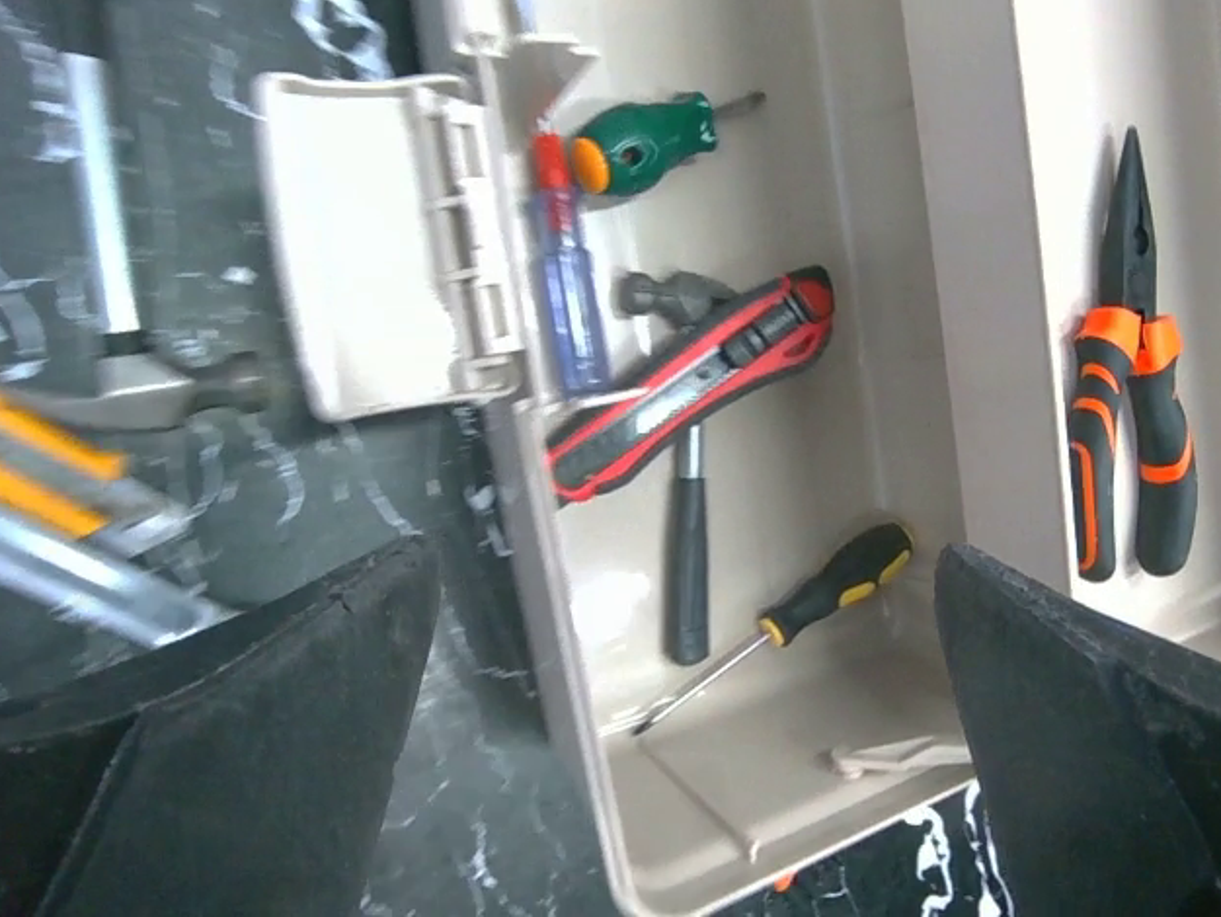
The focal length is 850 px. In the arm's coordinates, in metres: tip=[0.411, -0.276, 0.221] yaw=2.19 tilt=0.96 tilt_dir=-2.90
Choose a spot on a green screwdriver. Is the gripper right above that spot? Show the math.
Green screwdriver: at (640, 141)
Spot straight below the gripper: (443, 495)
Error right in the picture ≈ 0.066 m
Error up in the picture ≈ 0.138 m
Picture right, in the arm's axes = (cos(yaw), sin(yaw)) = (cos(2.19), sin(2.19)) = (-0.580, 0.814)
Picture up, in the arm's axes = (-sin(yaw), cos(yaw)) = (-0.814, -0.580)
Move = error right × picture right + error up × picture up = 0.066 × (-0.580, 0.814) + 0.138 × (-0.814, -0.580) = (-0.151, -0.026) m
New position = tip + move = (0.411, -0.276) + (-0.151, -0.026) = (0.260, -0.302) m
Distance to move = √((-0.151)² + (-0.026)²) = 0.153 m
Lined up (within 0.02 m)? 0.153 ≥ 0.02, so no
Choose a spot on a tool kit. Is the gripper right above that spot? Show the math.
Tool kit: at (859, 352)
Spot straight below the gripper: (443, 495)
Error right in the picture ≈ 0.190 m
Error up in the picture ≈ 0.066 m
Picture right, in the arm's axes = (cos(yaw), sin(yaw)) = (cos(2.19), sin(2.19)) = (-0.580, 0.814)
Picture up, in the arm's axes = (-sin(yaw), cos(yaw)) = (-0.814, -0.580)
Move = error right × picture right + error up × picture up = 0.190 × (-0.580, 0.814) + 0.066 × (-0.814, -0.580) = (-0.164, 0.116) m
New position = tip + move = (0.411, -0.276) + (-0.164, 0.116) = (0.247, -0.160) m
Distance to move = √((-0.164)² + 0.116²) = 0.201 m
Lined up (within 0.02 m)? 0.201 ≥ 0.02, so no
